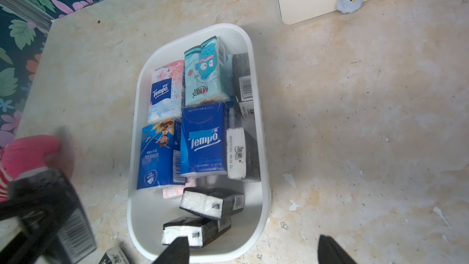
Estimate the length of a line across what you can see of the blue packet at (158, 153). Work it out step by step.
True size ≈ 7.2 cm
Opposite edges: (156, 123), (161, 188)
Size in pixels = √((161 − 156)² + (188 − 123)²) = 65 px
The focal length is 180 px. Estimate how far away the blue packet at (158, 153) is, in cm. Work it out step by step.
Depth = focal length × true size / size in pixels = 180 × 7.2 / 65 = 19.9 cm
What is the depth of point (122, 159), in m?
0.31
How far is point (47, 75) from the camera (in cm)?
45.1
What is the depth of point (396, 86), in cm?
20.7
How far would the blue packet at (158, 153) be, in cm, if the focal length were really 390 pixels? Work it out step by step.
Depth = focal length × true size / size in pixels = 390 × 7.2 / 65 = 43.2 cm
